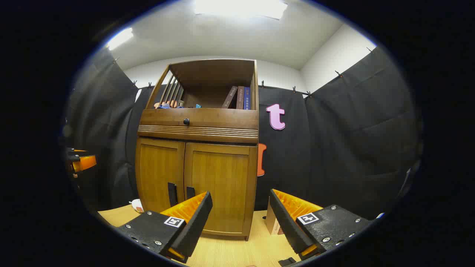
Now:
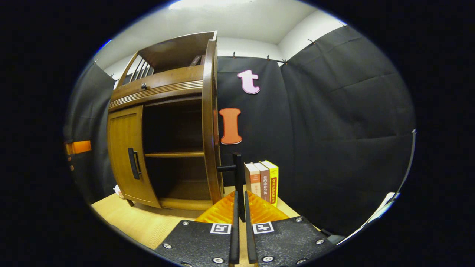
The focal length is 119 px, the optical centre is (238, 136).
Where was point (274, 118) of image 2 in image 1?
[296, 154]
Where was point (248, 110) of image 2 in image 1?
[273, 146]
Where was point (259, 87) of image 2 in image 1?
[285, 123]
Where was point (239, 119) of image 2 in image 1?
[264, 154]
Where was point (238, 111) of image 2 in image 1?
[264, 146]
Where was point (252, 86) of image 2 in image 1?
[279, 122]
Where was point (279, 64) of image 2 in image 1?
[303, 97]
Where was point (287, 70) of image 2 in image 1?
[310, 104]
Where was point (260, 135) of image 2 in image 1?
[282, 170]
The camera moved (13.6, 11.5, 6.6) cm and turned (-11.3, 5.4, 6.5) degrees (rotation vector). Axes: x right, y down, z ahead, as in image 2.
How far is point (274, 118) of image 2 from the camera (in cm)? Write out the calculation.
Same point in image 1: (296, 154)
Lens distortion: too large to triangulate
Depth by eye ≈ 104.4 cm
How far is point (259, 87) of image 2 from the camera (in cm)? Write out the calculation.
Same point in image 1: (285, 123)
Lens distortion: too large to triangulate
Depth by eye ≈ 106.9 cm
